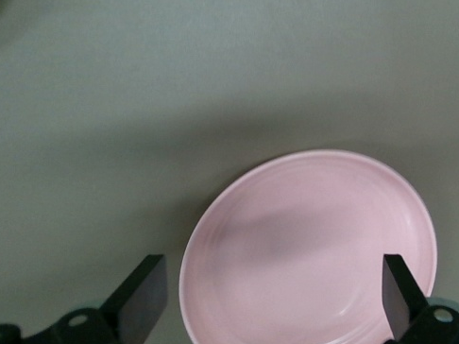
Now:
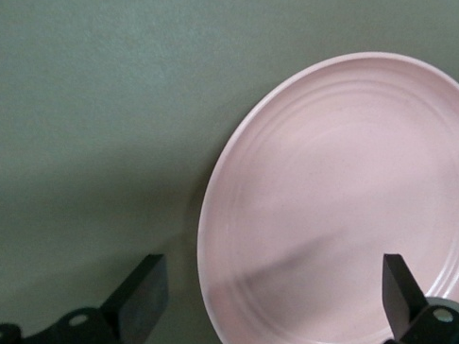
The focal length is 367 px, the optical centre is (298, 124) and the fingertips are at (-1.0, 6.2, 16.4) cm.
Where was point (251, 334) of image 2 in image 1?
[219, 335]
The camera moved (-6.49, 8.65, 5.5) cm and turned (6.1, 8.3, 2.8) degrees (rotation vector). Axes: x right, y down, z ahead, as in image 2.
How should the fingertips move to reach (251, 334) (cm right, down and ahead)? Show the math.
In image 1: (219, 335)
Lens distortion: small
Without the rotation = (219, 335) rotated by (-6.1, -8.3, -2.8) degrees = (166, 407)
Parallax in x = 166 - 251 = -85 px
Pixels from centre = 166 - 298 = -132 px
Depth = (focal length * move right - pixels from centre * move ahead) / parallax = (367 * (-6.49) - (-132) * 5.5) / (-85) = (-2381.83 - (-726)) / (-85) = -1655.83 / (-85) = 19.5 cm
Right of the camera = (x - centre x) * depth / focal length = (251 - 298) * 19.5 / 367 = -2.5 cm
Down from the camera = (y - centre y) * depth / focal length = (334 - 124) * 19.5 / 367 = 11.2 cm
From the fingertips = (right, down, depth) - fingertips = (-2.5, 11.2, 19.5) - (-1.0, 6.2, 16.4) = (-1.5, 5.0, 3.1) cm
Would closing now pinch that exact spot? no
